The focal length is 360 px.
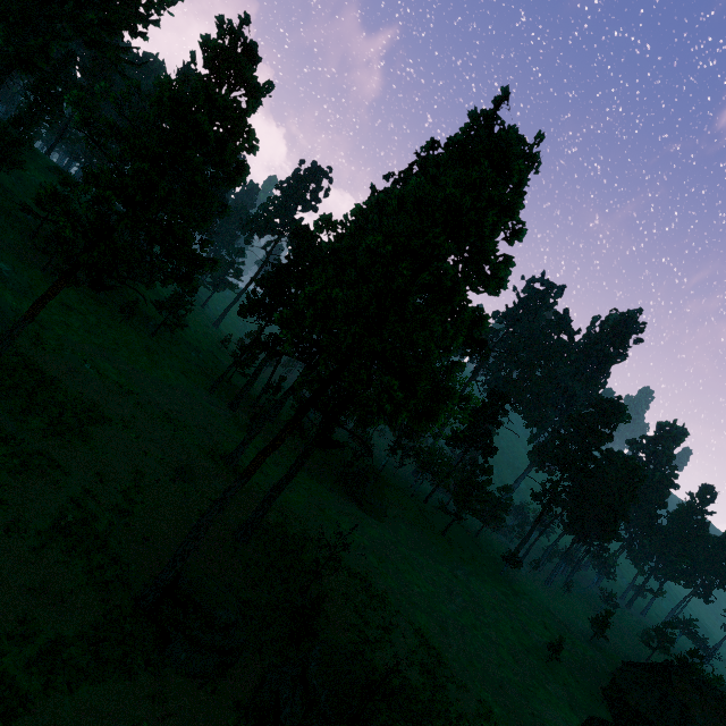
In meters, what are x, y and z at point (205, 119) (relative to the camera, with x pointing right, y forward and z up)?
(-7.25, 16.75, 11.23)

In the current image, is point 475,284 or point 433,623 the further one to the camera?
point 433,623

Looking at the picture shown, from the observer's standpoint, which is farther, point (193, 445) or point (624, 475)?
point (624, 475)

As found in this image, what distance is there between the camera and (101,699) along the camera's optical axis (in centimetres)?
1349

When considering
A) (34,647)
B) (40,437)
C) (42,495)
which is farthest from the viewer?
(40,437)

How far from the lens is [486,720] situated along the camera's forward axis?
27016 millimetres

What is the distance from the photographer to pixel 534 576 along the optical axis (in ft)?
237

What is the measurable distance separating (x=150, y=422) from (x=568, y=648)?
62.1 meters

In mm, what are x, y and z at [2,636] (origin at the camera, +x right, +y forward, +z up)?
(-13061, 13164, -9935)

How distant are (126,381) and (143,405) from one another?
10.8ft

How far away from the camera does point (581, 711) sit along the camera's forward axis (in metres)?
37.8

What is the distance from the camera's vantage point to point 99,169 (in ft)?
63.1

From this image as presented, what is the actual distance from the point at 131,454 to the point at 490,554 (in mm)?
61993

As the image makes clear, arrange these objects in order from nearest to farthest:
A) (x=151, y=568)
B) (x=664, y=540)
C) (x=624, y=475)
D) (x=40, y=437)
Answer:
1. (x=151, y=568)
2. (x=40, y=437)
3. (x=624, y=475)
4. (x=664, y=540)

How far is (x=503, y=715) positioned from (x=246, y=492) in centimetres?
2756

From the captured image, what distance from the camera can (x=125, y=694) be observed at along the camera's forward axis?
14117 mm

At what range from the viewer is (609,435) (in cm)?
6431

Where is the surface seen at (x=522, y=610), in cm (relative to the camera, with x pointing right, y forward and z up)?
(2372, 5403, -3689)

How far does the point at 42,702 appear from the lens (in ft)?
40.4

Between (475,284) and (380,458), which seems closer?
(475,284)

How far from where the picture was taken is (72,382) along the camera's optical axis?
2836 cm

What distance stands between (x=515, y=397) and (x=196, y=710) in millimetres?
73215

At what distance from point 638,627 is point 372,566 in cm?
7723
